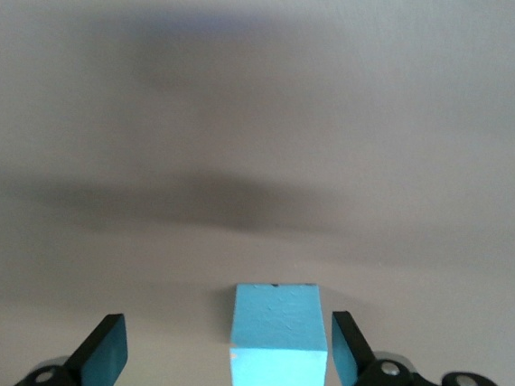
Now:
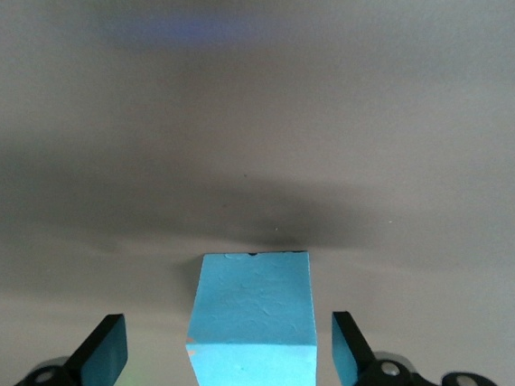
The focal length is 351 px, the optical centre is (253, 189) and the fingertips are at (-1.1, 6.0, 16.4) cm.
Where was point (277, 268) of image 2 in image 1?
[295, 296]
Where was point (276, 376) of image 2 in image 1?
[294, 378]
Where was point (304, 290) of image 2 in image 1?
[316, 312]
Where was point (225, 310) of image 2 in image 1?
[258, 325]
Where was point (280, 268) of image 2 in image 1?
[297, 296]
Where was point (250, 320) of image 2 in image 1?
[277, 332]
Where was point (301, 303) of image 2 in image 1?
[314, 321]
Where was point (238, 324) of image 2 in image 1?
[268, 335]
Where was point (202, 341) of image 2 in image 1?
[243, 346]
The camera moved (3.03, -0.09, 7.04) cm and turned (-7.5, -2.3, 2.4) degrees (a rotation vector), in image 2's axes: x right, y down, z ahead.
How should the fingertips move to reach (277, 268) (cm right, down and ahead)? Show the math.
Match in image 1: (295, 296)
Lens distortion: small
Corrected for the turn = (295, 296) rotated by (7.5, 2.3, -2.4) degrees = (311, 246)
Parallax in x = 311 − 277 = 34 px
Pixels from centre = 311 − 253 = 58 px
Depth = (focal length × move right − pixels from centre × move ahead) ÷ parallax = (351 × 3.03 − 58 × 7.04) ÷ 34 = (1063.53 − 408.32) ÷ 34 = 655.21 ÷ 34 = 19.3 cm
Right of the camera = (x − centre x) × depth ÷ focal length = (277 − 253) × 19.3 ÷ 351 = 1.3 cm
Down from the camera = (y − centre y) × depth ÷ focal length = (268 − 189) × 19.3 ÷ 351 = 4.3 cm
Offset = (right, down, depth) − fingertips = (1.3, 4.3, 19.3) − (-1.1, 6.0, 16.4) = (2.4, -1.7, 2.9) cm
Would the fingertips close on that exact spot? no
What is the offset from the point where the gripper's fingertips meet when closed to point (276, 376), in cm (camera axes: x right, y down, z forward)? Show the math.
Match in image 1: (294, 378)
Lens distortion: small
Corrected for the turn = (294, 378) rotated by (7.5, 2.3, -2.4) degrees = (312, 321)
Parallax in y = 321 − 376 = -55 px
Pixels from centre = 321 − 189 = 132 px
Depth = (focal length × move down − pixels from centre × move ahead) ÷ parallax = (351 × (-0.09) − 132 × 7.04) ÷ (-55) = (-31.59 − 929.28) ÷ (-55) = -960.87 ÷ (-55) = 17.5 cm
Right of the camera = (x − centre x) × depth ÷ focal length = (276 − 253) × 17.5 ÷ 351 = 1.1 cm
Down from the camera = (y − centre y) × depth ÷ focal length = (376 − 189) × 17.5 ÷ 351 = 9.3 cm
Offset = (right, down, depth) − fingertips = (1.1, 9.3, 17.5) − (-1.1, 6.0, 16.4) = (2.2, 3.3, 1.1) cm
Would the fingertips close on that exact spot? no
